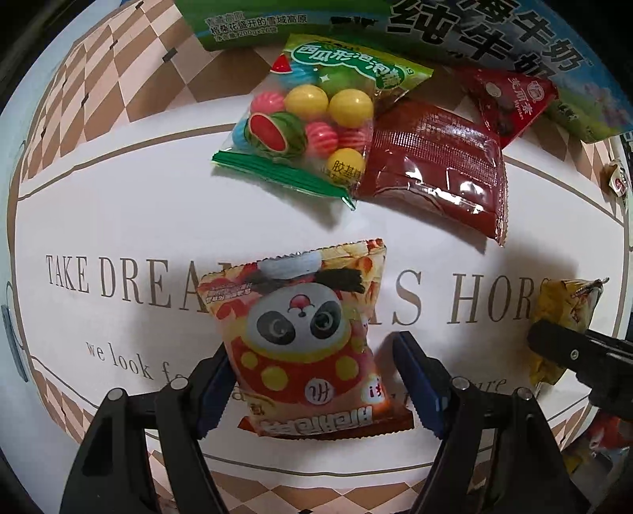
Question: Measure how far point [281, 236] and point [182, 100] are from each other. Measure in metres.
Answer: 0.103 m

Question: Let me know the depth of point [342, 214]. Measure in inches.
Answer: 4.0 in

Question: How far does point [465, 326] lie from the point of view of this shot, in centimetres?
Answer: 10.4 cm

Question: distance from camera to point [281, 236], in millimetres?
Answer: 102 mm

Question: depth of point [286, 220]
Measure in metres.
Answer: 0.102 m

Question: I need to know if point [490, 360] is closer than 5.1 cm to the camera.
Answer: no

